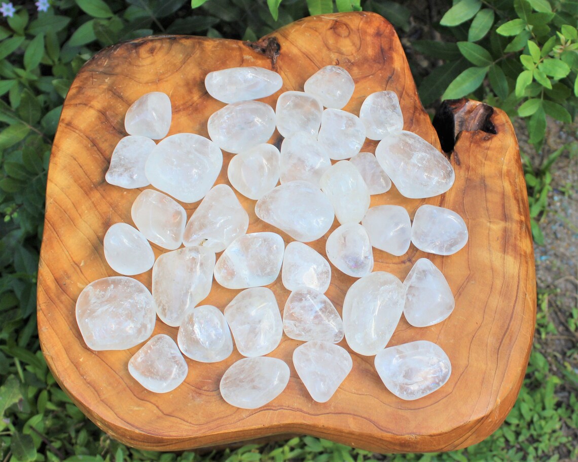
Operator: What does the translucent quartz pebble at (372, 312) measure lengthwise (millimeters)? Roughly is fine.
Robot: 36 mm
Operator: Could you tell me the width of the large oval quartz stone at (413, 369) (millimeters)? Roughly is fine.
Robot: 24 mm
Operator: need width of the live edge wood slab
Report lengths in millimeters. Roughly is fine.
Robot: 214 mm
